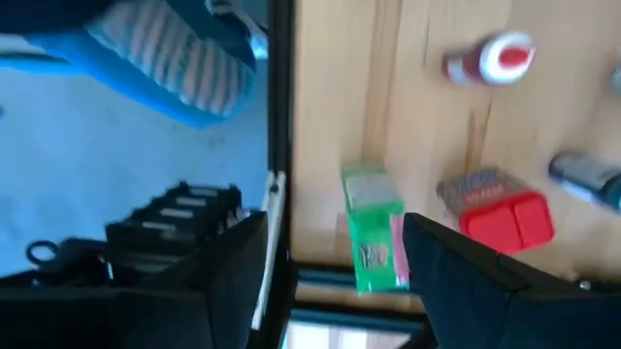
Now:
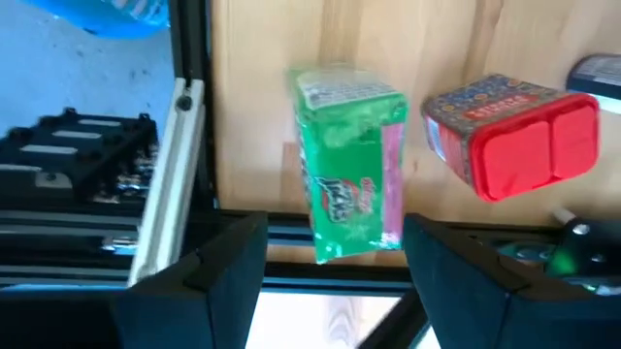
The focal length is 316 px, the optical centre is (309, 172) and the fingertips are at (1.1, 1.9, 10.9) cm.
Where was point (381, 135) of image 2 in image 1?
[390, 222]
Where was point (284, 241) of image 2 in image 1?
[338, 286]
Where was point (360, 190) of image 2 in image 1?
[380, 251]
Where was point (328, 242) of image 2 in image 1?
[363, 280]
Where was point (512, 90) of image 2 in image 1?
[497, 181]
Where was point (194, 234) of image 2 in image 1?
[276, 278]
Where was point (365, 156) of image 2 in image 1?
[381, 233]
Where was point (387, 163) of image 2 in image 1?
[394, 237]
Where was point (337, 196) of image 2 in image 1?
[367, 254]
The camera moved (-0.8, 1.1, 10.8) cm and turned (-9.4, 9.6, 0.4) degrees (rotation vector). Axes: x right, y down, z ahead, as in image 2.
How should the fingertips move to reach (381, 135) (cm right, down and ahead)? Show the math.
In image 1: (390, 222)
Lens distortion: small
Corrected for the turn = (390, 222) rotated by (9.4, -9.6, -0.4) degrees = (335, 169)
Disparity in x = 335 - 381 = -46 px
Pixels from centre = 335 - 309 = 26 px
Depth = (focal length * move right - pixels from centre * move ahead) / disparity = (316 * (-0.8) - 26 * 10.8) / (-46) = (-252.8 - 280.8) / (-46) = -533.6 / (-46) = 11.6 cm
Right of the camera = (x - centre x) * depth / focal length = (381 - 309) * 11.6 / 316 = 2.6 cm
Down from the camera = (y - centre y) * depth / focal length = (135 - 172) * 11.6 / 316 = -1.4 cm
From the fingertips = (right, down, depth) - fingertips = (2.6, -1.4, 11.6) - (1.1, 1.9, 10.9) = (1.5, -3.3, 0.7) cm
Would the fingertips close on that exact spot? no
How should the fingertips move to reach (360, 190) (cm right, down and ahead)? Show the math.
In image 1: (380, 251)
Lens distortion: small
Corrected for the turn = (380, 251) rotated by (9.4, -9.6, -0.4) degrees = (325, 196)
Disparity in x = 325 - 360 = -35 px
Pixels from centre = 325 - 309 = 16 px
Depth = (focal length * move right - pixels from centre * move ahead) / disparity = (316 * (-0.8) - 16 * 10.8) / (-35) = (-252.8 - 172.8) / (-35) = -425.6 / (-35) = 12.2 cm
Right of the camera = (x - centre x) * depth / focal length = (360 - 309) * 12.2 / 316 = 2.0 cm
Down from the camera = (y - centre y) * depth / focal length = (190 - 172) * 12.2 / 316 = 0.7 cm
From the fingertips = (right, down, depth) - fingertips = (2.0, 0.7, 12.2) - (1.1, 1.9, 10.9) = (0.9, -1.2, 1.3) cm
Would the fingertips close on that exact spot? no
